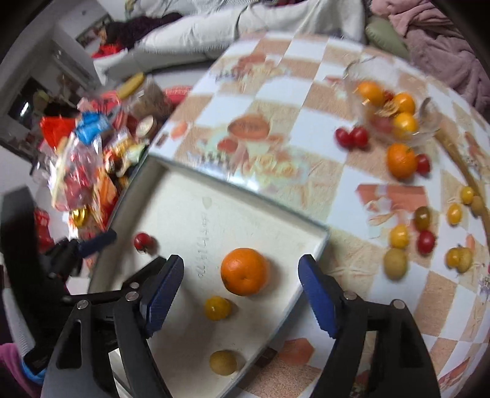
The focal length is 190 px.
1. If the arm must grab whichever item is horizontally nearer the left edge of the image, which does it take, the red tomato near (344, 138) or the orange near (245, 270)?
the orange
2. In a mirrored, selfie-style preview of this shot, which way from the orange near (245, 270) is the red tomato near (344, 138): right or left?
left
